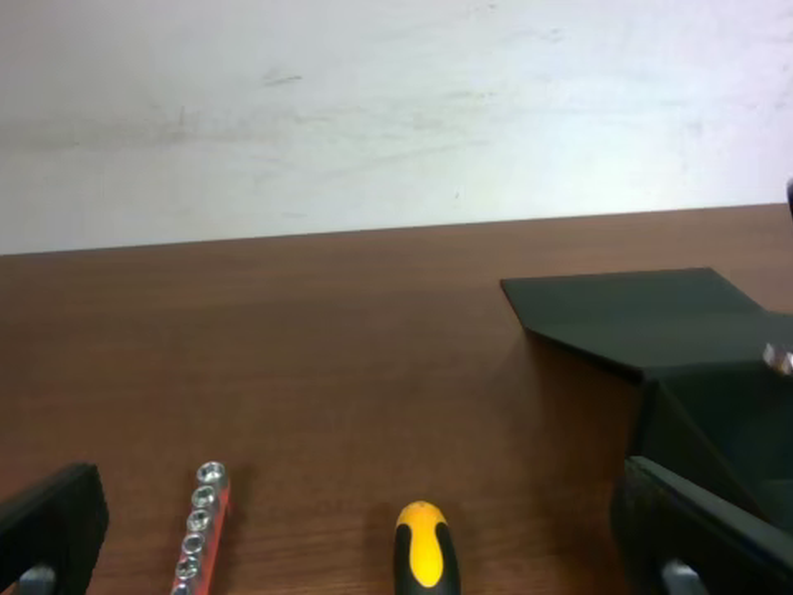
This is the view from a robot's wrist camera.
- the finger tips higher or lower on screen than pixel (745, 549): higher
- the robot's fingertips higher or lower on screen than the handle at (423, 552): higher
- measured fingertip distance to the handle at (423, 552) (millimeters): 161
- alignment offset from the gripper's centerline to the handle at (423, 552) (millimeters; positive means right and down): (28, 130)
